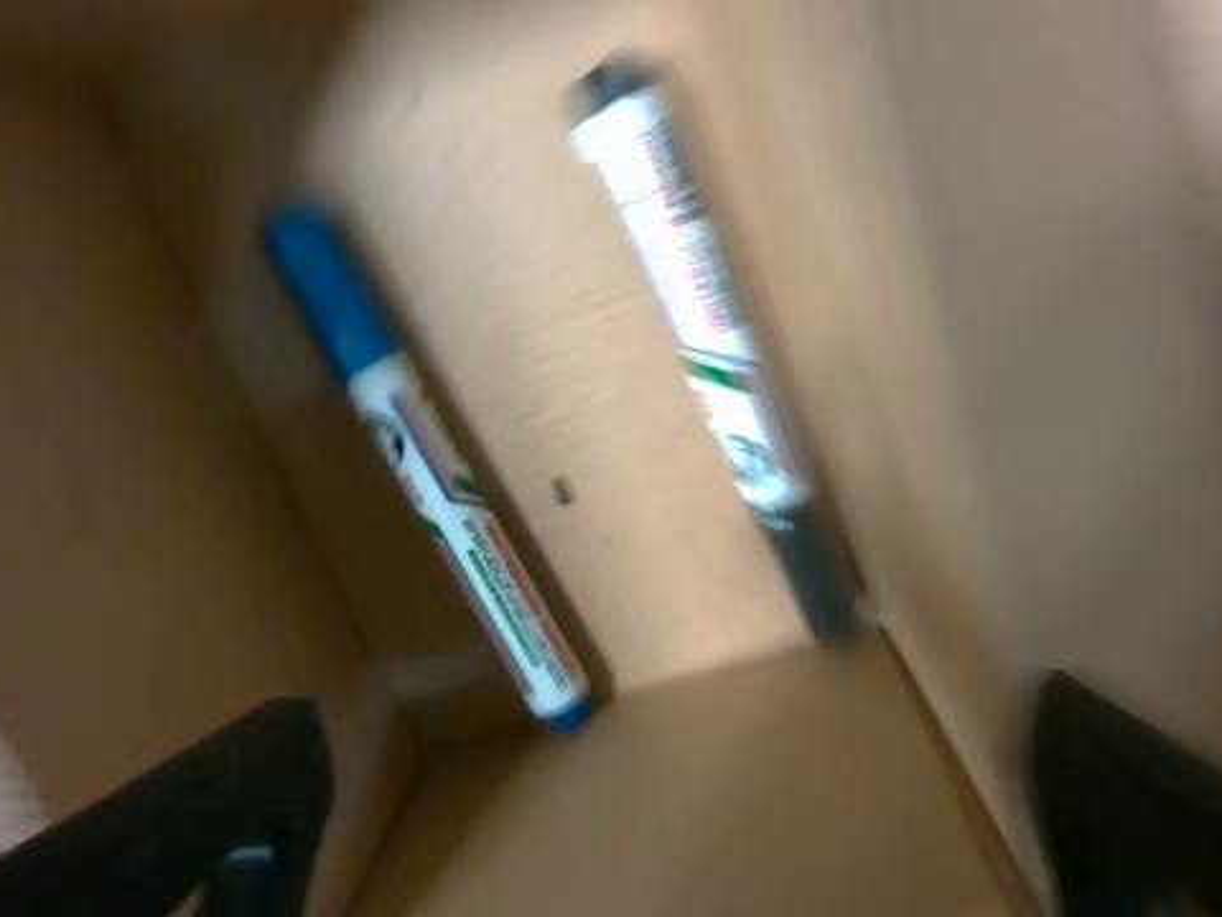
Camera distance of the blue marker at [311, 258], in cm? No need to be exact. Depth: 18 centimeters.
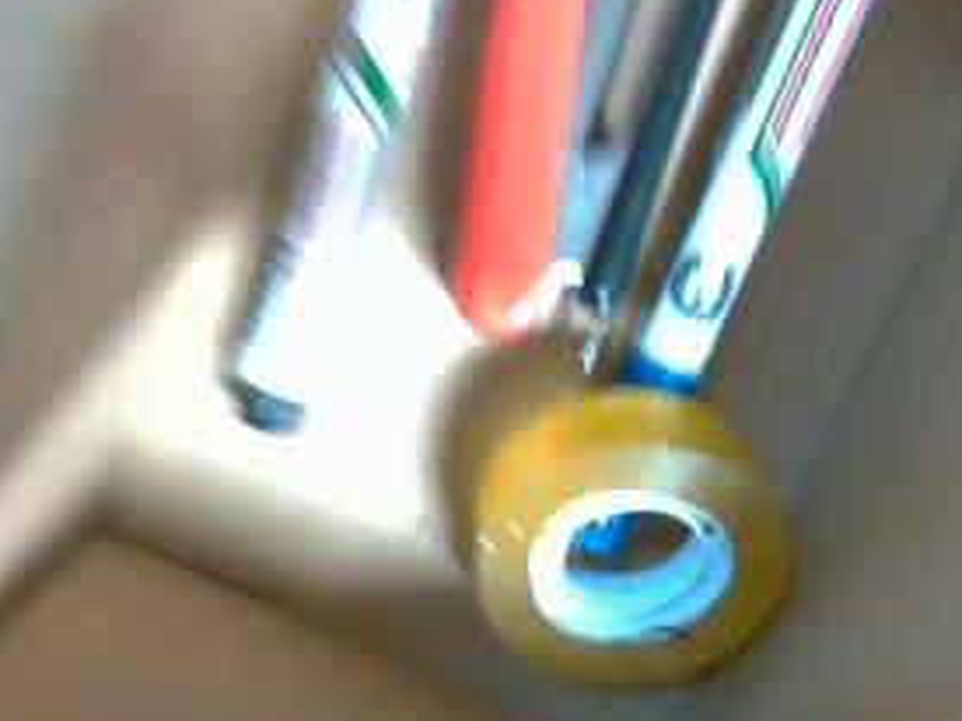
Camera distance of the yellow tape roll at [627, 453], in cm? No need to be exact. Depth: 20 centimeters.
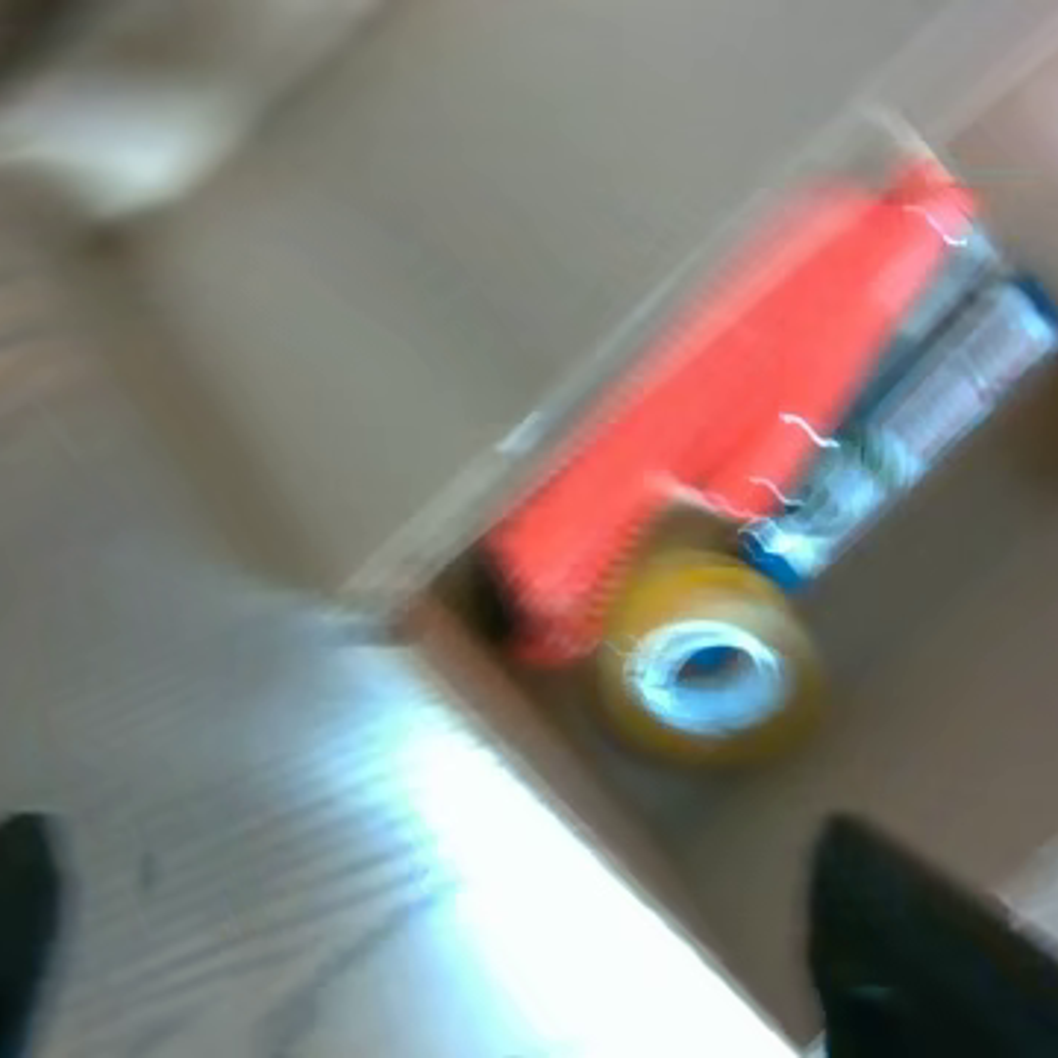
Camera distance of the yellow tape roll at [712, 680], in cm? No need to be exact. Depth: 27 centimeters.
